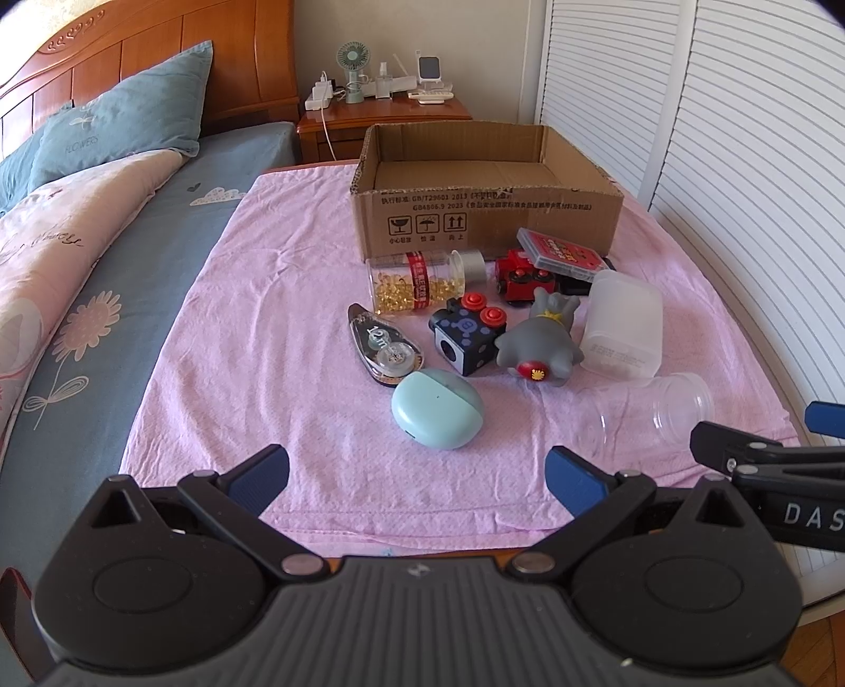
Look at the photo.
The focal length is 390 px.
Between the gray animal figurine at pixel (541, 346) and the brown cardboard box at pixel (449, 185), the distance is 29.7cm.
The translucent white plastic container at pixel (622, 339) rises 4.1cm from the table.
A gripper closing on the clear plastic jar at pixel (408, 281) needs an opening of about 4.5cm.
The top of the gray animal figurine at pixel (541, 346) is 4.0cm above the table.
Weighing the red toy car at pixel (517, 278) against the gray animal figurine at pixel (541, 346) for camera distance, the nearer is the gray animal figurine.
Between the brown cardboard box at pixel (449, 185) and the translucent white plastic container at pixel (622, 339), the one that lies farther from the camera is the brown cardboard box.
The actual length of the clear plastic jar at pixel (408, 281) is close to 7.5cm.
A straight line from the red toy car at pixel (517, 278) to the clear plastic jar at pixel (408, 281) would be 9.0cm long.
